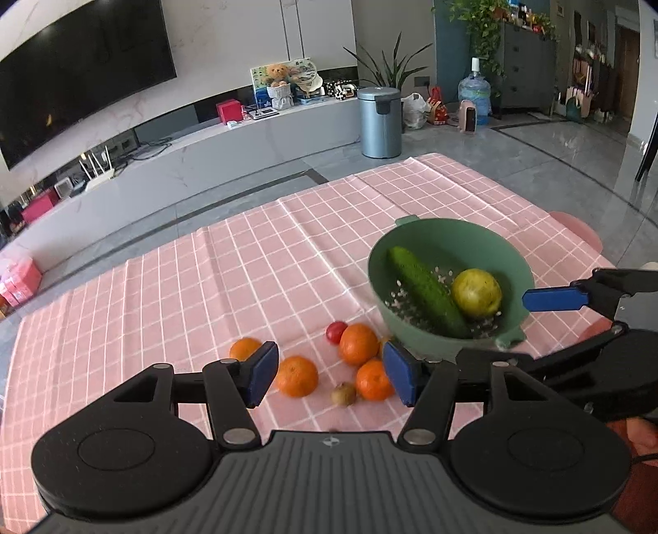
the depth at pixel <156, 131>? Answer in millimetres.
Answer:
Around 1487 mm.
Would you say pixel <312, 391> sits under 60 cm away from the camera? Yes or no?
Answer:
Yes.
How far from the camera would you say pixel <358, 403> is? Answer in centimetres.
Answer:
Around 30.3 cm.
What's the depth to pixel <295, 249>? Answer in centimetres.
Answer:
Around 49.6 cm.
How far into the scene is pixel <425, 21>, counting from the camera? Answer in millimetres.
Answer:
Around 1678 mm.
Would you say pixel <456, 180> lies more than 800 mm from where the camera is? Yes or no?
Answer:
No.
